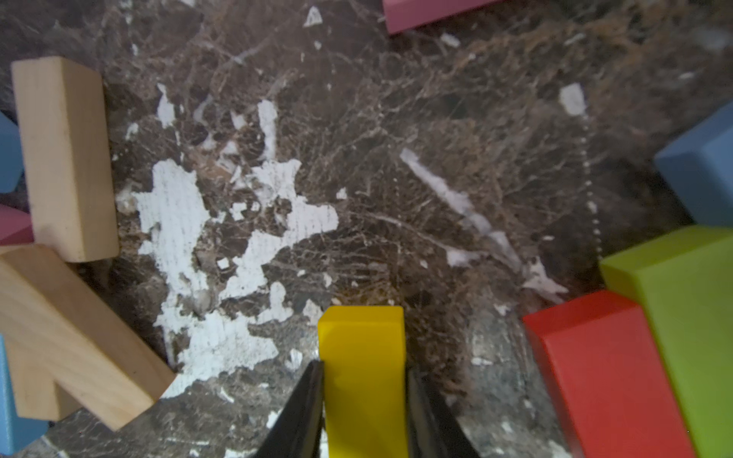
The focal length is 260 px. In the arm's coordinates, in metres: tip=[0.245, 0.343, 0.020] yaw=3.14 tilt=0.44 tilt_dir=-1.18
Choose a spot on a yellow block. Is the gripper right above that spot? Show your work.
Yellow block: pixel (363, 337)
Spot straight below the gripper: (365, 376)
Gap right in the image ≈ 0.001 m
Gap up in the image ≈ 0.020 m
Image right, in the arm's axes = (cos(yaw), sin(yaw)) = (cos(3.14), sin(3.14)) = (-1.000, 0.002)
Image up, in the arm's axes = (-sin(yaw), cos(yaw)) = (-0.002, -1.000)
Move = gap right · image right + gap up · image up = 0.001 · (-1.000, 0.002) + 0.020 · (-0.002, -1.000) = (-0.001, -0.020) m
Goal = tip + move = (0.245, 0.343) + (-0.001, -0.020) = (0.244, 0.323) m
Length of the move = √((-0.001)² + (-0.020)²) = 0.02002 m
Lined up (within 0.02 m)? 0.02002 ≥ 0.02, so no
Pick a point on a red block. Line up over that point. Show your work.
Red block: pixel (594, 377)
Spot straight below the gripper: (365, 376)
Gap right in the image ≈ 0.072 m
Gap up in the image ≈ 0.010 m
Image right, in the arm's axes = (cos(yaw), sin(yaw)) = (cos(3.14), sin(3.14)) = (-1.000, 0.002)
Image up, in the arm's axes = (-sin(yaw), cos(yaw)) = (-0.002, -1.000)
Move = gap right · image right + gap up · image up = 0.072 · (-1.000, 0.002) + 0.010 · (-0.002, -1.000) = (-0.072, -0.010) m
Goal = tip + move = (0.245, 0.343) + (-0.072, -0.010) = (0.173, 0.333) m
Length of the move = √((-0.072)² + (-0.010)²) = 0.073 m
Lined up to begin with (within 0.02 m)? 0.073 ≥ 0.02, so no
